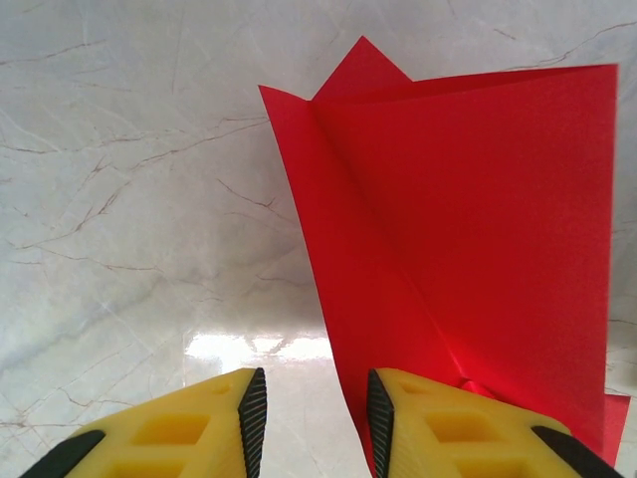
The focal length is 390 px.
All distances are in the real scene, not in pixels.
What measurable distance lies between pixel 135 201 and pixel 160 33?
1.84 inches

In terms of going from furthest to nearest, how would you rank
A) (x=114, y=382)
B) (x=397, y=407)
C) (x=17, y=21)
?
1. (x=114, y=382)
2. (x=17, y=21)
3. (x=397, y=407)

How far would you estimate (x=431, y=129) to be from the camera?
0.358 ft

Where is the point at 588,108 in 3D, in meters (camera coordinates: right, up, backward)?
(0.078, 0.037, -0.109)

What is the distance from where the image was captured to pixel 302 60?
10.8 cm

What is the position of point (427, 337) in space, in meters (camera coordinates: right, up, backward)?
(0.036, -0.031, -0.123)

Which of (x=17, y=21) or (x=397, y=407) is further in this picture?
(x=17, y=21)

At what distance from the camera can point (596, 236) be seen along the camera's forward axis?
0.381 feet

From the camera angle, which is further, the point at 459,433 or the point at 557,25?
the point at 557,25

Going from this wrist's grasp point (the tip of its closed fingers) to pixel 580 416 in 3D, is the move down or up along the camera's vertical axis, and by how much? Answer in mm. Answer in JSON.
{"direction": "down", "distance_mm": 24}

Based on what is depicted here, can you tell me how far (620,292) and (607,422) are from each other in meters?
0.049

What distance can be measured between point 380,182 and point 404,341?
1.86 inches

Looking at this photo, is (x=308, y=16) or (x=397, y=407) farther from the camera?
(x=308, y=16)

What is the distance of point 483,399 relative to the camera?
72 mm

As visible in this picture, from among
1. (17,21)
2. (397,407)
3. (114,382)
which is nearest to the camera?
(397,407)

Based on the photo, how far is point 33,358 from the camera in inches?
4.85

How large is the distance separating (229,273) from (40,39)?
0.081 metres

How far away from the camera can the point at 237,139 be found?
0.366 feet

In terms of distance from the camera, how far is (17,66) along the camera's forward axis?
0.105m

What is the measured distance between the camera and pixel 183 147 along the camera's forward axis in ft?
0.365

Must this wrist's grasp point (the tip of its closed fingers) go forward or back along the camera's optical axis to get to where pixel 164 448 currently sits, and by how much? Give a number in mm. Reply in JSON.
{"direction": "back", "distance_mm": 35}

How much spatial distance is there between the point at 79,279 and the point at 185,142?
0.053 m

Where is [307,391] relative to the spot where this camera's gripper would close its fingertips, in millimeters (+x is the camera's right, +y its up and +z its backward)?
(-3, -15, -36)

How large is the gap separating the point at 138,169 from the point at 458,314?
10.7cm

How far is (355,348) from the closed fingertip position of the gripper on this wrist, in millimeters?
15

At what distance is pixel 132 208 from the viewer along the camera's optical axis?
11.4 cm

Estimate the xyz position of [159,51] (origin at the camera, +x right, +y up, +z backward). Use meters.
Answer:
(-0.042, 0.052, -0.106)
